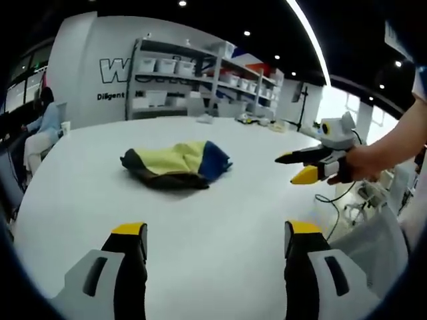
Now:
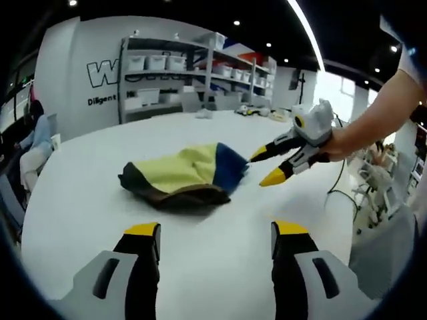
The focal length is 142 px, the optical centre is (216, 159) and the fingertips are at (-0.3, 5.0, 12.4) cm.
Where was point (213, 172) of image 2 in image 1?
[199, 164]
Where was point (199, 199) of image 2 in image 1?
[181, 180]
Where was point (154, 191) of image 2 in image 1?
[147, 171]
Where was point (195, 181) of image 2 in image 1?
[181, 168]
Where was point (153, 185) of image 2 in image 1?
[147, 168]
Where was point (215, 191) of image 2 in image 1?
[195, 177]
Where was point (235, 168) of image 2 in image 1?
[218, 162]
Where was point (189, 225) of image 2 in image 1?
[171, 200]
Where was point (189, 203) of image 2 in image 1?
[174, 183]
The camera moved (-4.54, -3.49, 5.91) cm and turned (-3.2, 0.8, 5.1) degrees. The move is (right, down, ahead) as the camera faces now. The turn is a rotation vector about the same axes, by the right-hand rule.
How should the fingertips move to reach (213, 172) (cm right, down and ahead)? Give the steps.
In image 1: (199, 164)
Lens distortion: small
Corrected for the turn = (199, 164) rotated by (3.2, -0.8, -5.1) degrees = (197, 158)
Shift in x = 197 - 213 = -16 px
Pixels from centre = 197 - 216 = -19 px
Depth = (focal length * move right - pixels from centre * move ahead) / shift = (142 * (-4.54) - (-19) * 5.91) / (-16) = (-644.68 - (-112.29)) / (-16) = -532.39 / (-16) = 33.3 cm
Right of the camera = (x - centre x) * depth / focal length = (213 - 216) * 33.3 / 142 = -0.7 cm
Down from the camera = (y - centre y) * depth / focal length = (172 - 159) * 33.3 / 142 = 3.0 cm
From the fingertips = (right, down, depth) - fingertips = (-0.7, 3.0, 33.3) - (-0.3, 5.0, 12.4) = (-0.4, -2.0, 20.9) cm
Would closing now pinch that exact spot? no
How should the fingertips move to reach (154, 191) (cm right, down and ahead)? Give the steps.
In image 1: (147, 171)
Lens distortion: small
Corrected for the turn = (147, 171) rotated by (3.2, -0.8, -5.1) degrees = (146, 169)
Shift in y = 169 - 191 = -22 px
Pixels from centre = 169 - 159 = 10 px
Depth = (focal length * move down - pixels from centre * move ahead) / shift = (142 * (-3.49) - 10 * 5.91) / (-22) = (-495.58 - 59.1) / (-22) = -554.68 / (-22) = 25.2 cm
Right of the camera: about -12.0 cm
Down from the camera: about 6.1 cm
From the fingertips = (right, down, depth) - fingertips = (-12.0, 6.1, 25.2) - (-0.3, 5.0, 12.4) = (-11.7, 1.1, 12.8) cm
Would closing now pinch that exact spot? no
